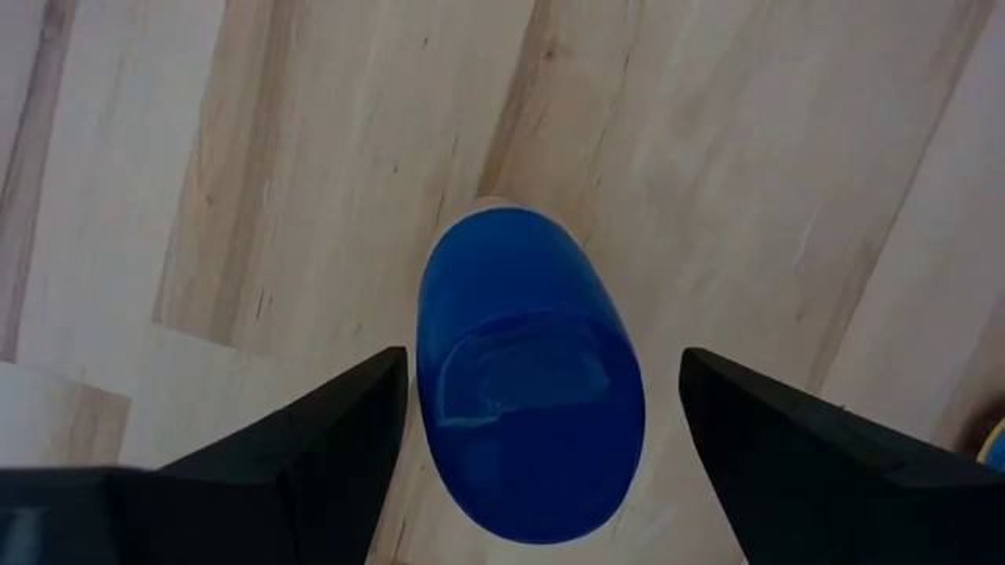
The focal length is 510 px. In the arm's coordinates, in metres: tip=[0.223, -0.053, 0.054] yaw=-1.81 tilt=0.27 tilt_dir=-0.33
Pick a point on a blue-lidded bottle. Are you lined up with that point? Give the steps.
Blue-lidded bottle: at (528, 399)
Where the gripper would land: (552, 376)
Offset right in the picture ≈ -0.007 m
Offset up in the picture ≈ 0.003 m
Picture right, in the arm's axes = (cos(yaw), sin(yaw)) = (cos(-1.81), sin(-1.81)) = (-0.237, -0.972)
Picture up, in the arm's axes = (-sin(yaw), cos(yaw)) = (0.972, -0.237)
Move = offset right × picture right + offset up × picture up = -0.007 × (-0.237, -0.972) + 0.003 × (0.972, -0.237) = (0.005, 0.006) m
New position = tip + move = (0.223, -0.053) + (0.005, 0.006) = (0.228, -0.047) m
Length of the move = √(0.005² + 0.006²) = 0.008 m
Lined up (within 0.02 m)? 0.008 < 0.02, so yes
